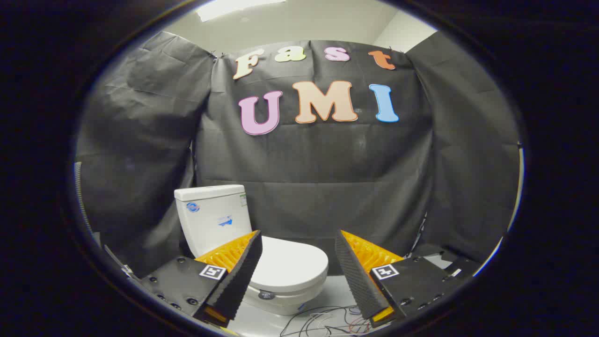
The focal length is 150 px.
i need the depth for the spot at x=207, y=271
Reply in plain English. That's 5.8 cm.
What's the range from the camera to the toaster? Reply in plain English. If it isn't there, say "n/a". n/a
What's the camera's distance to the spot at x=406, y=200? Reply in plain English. About 74.6 cm.
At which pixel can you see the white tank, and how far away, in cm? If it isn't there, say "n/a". x=213, y=215, 50.8 cm
